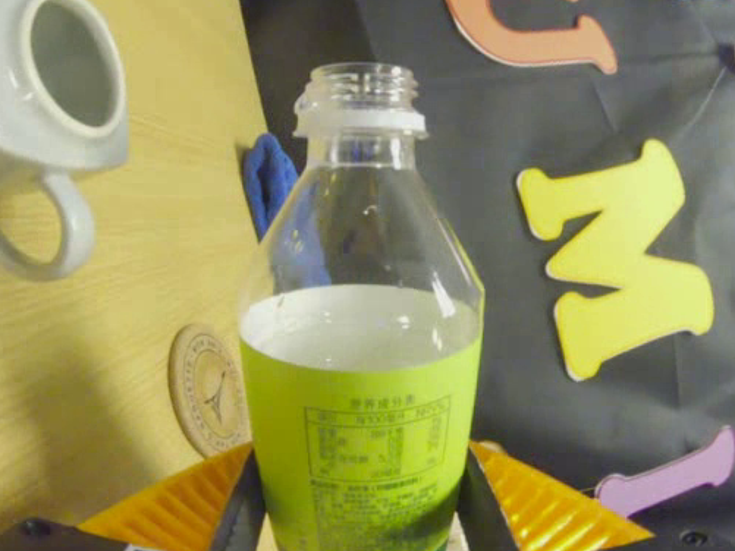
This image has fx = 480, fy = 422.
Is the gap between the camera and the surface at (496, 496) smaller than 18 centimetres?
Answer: yes
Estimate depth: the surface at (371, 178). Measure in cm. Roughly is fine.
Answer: 11 centimetres
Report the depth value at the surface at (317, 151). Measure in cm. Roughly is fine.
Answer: 11 centimetres
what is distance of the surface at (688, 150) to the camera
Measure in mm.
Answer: 677 millimetres
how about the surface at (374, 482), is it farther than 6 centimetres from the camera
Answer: yes
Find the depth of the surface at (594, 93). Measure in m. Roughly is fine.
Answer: 0.68 metres
